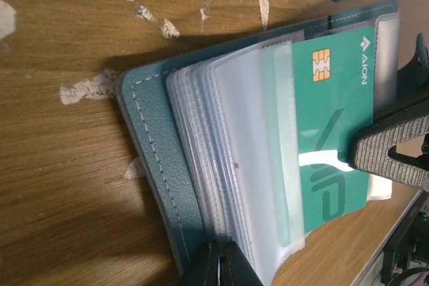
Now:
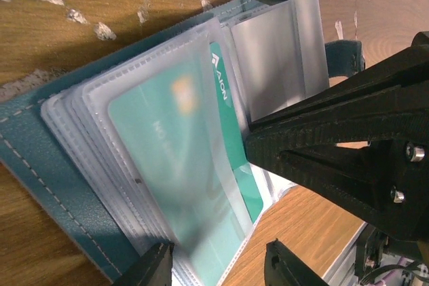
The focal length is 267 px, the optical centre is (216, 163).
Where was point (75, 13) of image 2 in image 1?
[143, 9]
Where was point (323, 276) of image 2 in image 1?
[352, 283]
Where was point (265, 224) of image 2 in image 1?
hidden
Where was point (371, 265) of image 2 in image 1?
[399, 273]
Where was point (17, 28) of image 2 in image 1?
[90, 25]
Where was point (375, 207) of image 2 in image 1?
out of view
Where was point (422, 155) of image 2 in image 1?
out of view
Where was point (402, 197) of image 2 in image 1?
out of view
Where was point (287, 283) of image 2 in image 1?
on the gripper
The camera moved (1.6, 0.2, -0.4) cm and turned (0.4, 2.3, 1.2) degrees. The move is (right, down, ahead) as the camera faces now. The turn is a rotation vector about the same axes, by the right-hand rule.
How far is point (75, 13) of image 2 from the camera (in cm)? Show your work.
Match in image 1: (143, 9)
Lens distortion: small
Corrected for the turn = (143, 9) rotated by (-0.4, -2.3, -1.2) degrees = (128, 11)
Parallax in x = 128 - 75 = 53 px
Pixels from centre = 128 - 216 = -88 px
Depth = (focal length × move right - pixels from centre × move ahead) / parallax = (267 × 1.6 - (-88) × (-0.4)) / 53 = (427.2 - 35.2) / 53 = 392 / 53 = 7.4 cm
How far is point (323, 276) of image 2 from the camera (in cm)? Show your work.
Match in image 1: (352, 283)
Lens distortion: small
Corrected for the turn = (352, 283) rotated by (-0.4, -2.3, -1.2) degrees = (342, 280)
Parallax in x = 342 - 323 = 19 px
Pixels from centre = 342 - 216 = 126 px
Depth = (focal length × move right - pixels from centre × move ahead) / parallax = (267 × 1.6 - 126 × (-0.4)) / 19 = (427.2 - (-50.4)) / 19 = 477.6 / 19 = 25.1 cm
